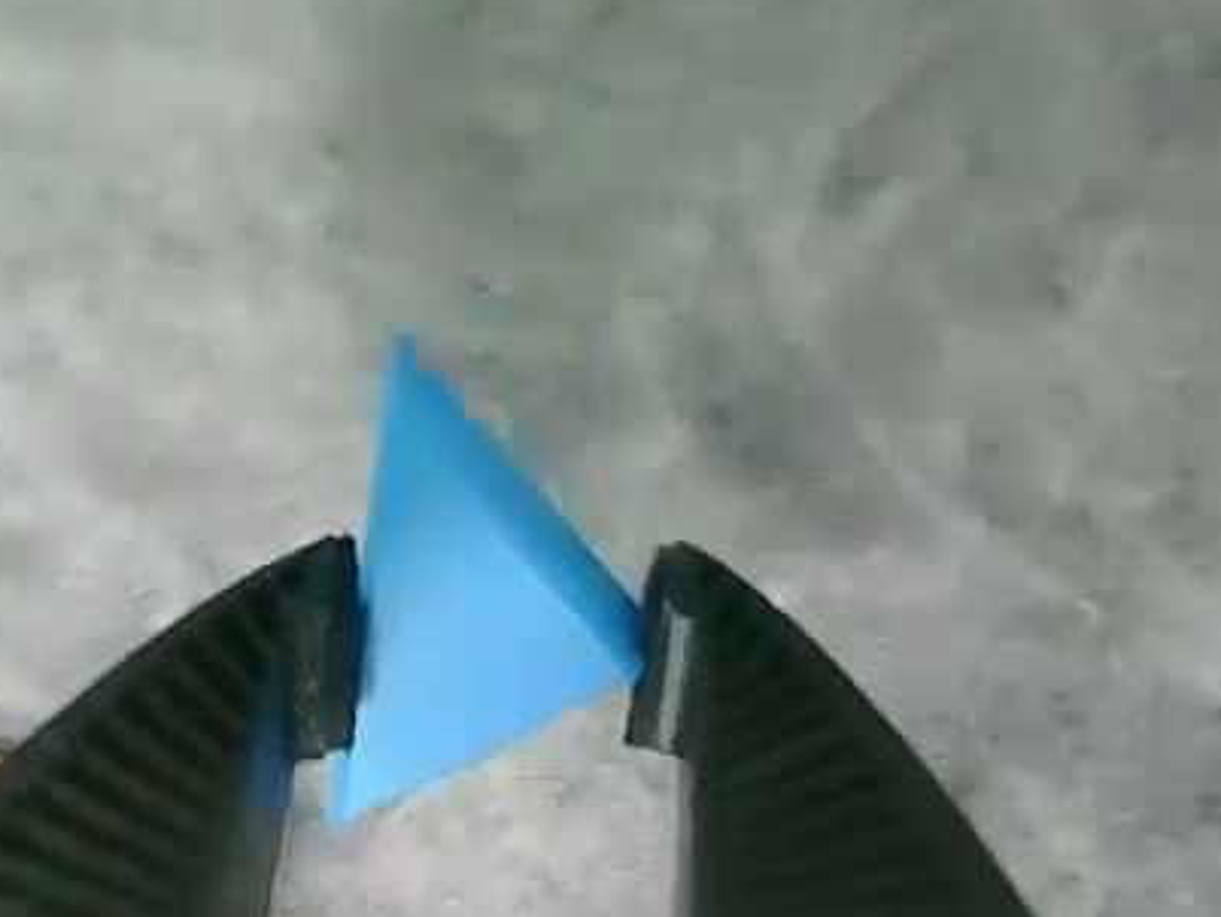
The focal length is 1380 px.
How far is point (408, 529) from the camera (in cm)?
11.6
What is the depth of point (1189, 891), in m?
0.160
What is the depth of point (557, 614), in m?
0.114
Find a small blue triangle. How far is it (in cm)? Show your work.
Pixel: (460, 538)
Opposite edges: (360, 581), (637, 619)
Apparent size = √((637 - 360)² + (619 - 581)²) = 280 px
True size ≈ 2.4 cm
Distance = focal length × true size / apparent size = 1380 × 2.4 / 280 = 11.8 cm
